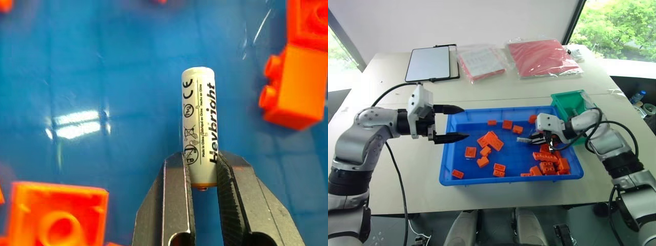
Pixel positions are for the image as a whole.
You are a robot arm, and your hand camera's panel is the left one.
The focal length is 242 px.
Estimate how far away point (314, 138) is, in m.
0.119
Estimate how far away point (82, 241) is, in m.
0.090
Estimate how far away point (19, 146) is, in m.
0.118
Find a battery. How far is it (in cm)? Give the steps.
Location: (200, 123)
Edges: (197, 67), (202, 188)
Apparent size = √((202 - 197)² + (188 - 67)²) = 121 px
Real size ≈ 4.9 cm
Distance from the camera = focal length · real size / apparent size = 242 · 4.9 / 121 = 9.8 cm
